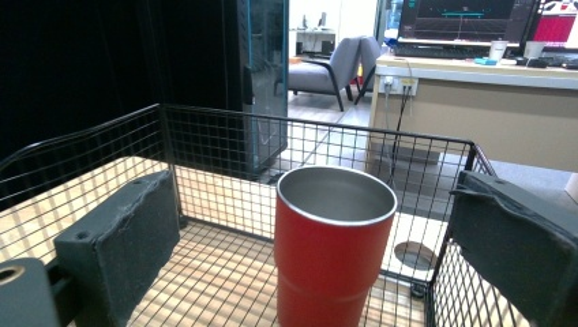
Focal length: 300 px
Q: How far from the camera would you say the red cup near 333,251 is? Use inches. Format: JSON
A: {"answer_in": 7.1}
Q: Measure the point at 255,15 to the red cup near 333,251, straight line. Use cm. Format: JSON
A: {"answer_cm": 157.9}
